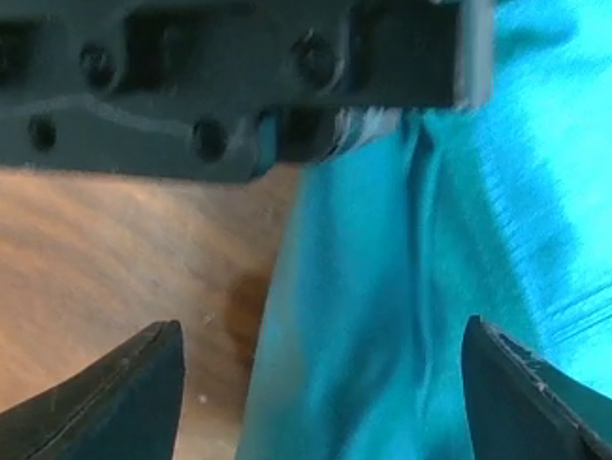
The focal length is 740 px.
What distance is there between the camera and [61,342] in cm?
18.1

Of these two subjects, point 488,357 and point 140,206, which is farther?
point 140,206

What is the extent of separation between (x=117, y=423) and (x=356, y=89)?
0.061 meters

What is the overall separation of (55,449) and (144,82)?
43mm

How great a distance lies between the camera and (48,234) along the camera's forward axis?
177 mm

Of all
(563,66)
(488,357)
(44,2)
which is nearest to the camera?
(44,2)

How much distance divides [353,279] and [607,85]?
70 millimetres

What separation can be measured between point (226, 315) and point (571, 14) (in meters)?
0.103

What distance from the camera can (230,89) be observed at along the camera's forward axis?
0.068m

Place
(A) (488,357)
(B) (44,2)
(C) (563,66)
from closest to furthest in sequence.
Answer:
(B) (44,2)
(A) (488,357)
(C) (563,66)

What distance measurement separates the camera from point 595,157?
0.162 meters

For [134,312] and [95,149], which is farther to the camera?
[134,312]

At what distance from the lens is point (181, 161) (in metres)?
0.074

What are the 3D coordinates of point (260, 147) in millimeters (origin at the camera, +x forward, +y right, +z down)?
(71, -4, -8)

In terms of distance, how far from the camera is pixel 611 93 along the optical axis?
0.160 meters

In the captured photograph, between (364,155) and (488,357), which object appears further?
(364,155)

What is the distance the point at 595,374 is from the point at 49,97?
5.49 inches

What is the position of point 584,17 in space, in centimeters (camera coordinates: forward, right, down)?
(15.9, 6.0, -4.6)

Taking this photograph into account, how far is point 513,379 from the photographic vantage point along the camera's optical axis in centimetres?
10.9

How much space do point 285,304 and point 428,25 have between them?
0.116 meters

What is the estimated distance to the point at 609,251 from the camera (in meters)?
0.165

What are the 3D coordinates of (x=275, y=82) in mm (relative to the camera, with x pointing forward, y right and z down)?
(66, -3, -13)

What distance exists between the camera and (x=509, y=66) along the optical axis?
16.2cm
